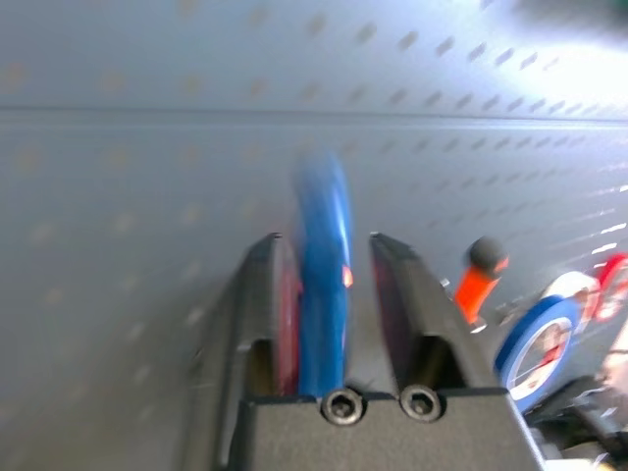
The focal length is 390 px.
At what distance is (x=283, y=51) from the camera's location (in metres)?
0.14

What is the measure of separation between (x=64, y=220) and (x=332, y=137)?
0.11 m

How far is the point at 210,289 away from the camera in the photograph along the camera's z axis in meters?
0.17

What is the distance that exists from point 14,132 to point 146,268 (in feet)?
0.20

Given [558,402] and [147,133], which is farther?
[558,402]

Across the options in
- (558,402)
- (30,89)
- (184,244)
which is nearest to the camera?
(30,89)

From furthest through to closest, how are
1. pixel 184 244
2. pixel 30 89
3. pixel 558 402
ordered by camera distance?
pixel 558 402 → pixel 184 244 → pixel 30 89

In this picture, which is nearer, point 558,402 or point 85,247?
point 85,247

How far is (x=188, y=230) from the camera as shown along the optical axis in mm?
154

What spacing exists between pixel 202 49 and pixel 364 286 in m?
0.14

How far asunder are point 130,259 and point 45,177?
4.0 centimetres

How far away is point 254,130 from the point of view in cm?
14.9

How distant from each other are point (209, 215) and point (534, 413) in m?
0.55

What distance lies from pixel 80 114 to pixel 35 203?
0.03m

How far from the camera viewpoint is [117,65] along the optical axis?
0.386 feet

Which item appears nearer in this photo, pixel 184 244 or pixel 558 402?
pixel 184 244

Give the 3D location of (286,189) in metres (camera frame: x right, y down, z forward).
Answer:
(-0.012, -0.021, 0.167)

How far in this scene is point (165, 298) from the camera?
6.36 inches

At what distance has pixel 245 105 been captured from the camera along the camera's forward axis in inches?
5.61

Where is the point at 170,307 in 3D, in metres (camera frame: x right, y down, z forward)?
(-0.061, 0.029, 0.165)

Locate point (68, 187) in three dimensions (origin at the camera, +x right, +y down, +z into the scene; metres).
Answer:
(-0.080, -0.017, 0.126)

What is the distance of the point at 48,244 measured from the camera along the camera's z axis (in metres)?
0.13

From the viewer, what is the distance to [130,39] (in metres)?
0.12
